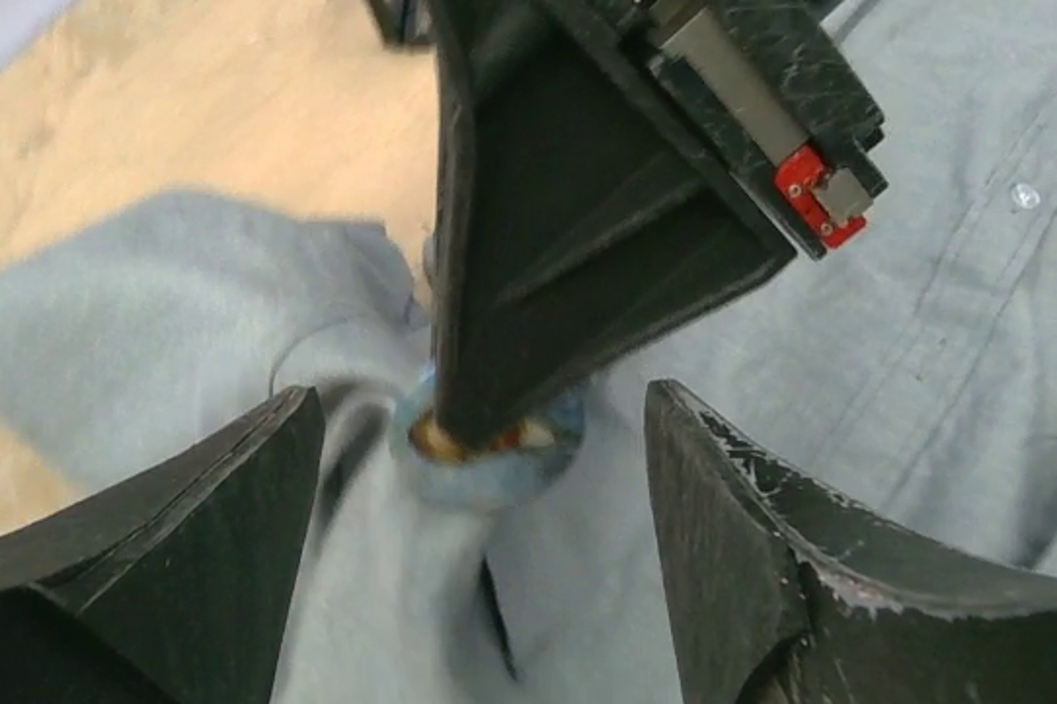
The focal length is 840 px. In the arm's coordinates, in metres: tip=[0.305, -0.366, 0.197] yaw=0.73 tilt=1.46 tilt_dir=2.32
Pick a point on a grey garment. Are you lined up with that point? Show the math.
Grey garment: at (1040, 371)
Where the gripper would land if it went straight down: (584, 615)
Error right in the image ~ 0.173 m
Error up in the image ~ 0.081 m
Image right, in the arm's axes = (cos(yaw), sin(yaw)) = (cos(0.73), sin(0.73)) = (0.745, 0.667)
Image up, in the arm's axes = (-sin(yaw), cos(yaw)) = (-0.667, 0.745)
Move = error right * image right + error up * image up = 0.173 * (0.745, 0.667) + 0.081 * (-0.667, 0.745) = (0.075, 0.176) m
Target = tip + move = (0.305, -0.366) + (0.075, 0.176) = (0.380, -0.190) m
Length of the move = sqrt(0.075**2 + 0.176**2) = 0.191 m
Lined up (within 0.02 m)? 0.191 >= 0.02, so no
